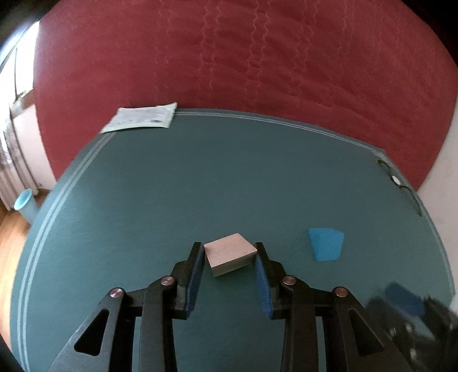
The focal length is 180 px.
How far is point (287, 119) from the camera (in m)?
0.369
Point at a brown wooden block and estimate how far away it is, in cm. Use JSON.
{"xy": [228, 253], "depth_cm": 11.1}
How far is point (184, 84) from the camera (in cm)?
30.8
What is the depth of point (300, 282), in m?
0.075
